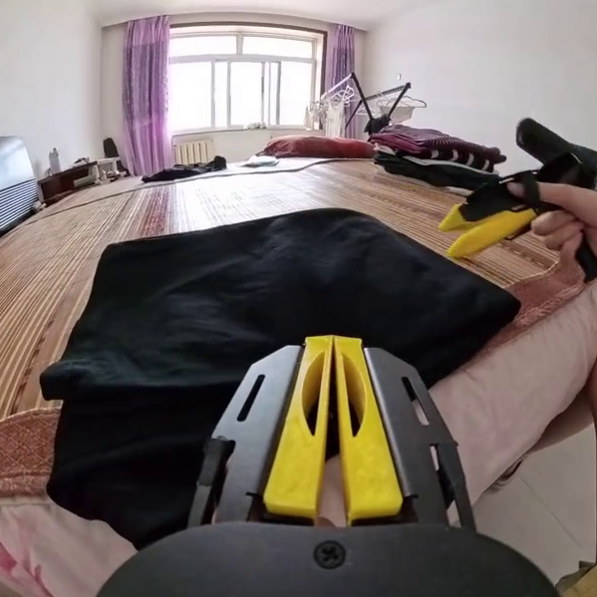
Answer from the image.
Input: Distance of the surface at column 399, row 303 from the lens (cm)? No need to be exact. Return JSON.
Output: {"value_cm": 28}
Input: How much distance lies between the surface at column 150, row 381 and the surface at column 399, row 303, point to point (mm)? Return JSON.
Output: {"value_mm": 244}
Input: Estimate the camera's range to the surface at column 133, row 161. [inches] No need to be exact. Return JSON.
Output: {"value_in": 167}
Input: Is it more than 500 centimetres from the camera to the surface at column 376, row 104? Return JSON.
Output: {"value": false}
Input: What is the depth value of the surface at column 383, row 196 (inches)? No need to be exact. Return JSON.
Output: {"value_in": 34}
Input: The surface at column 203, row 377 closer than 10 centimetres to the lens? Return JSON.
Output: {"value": false}
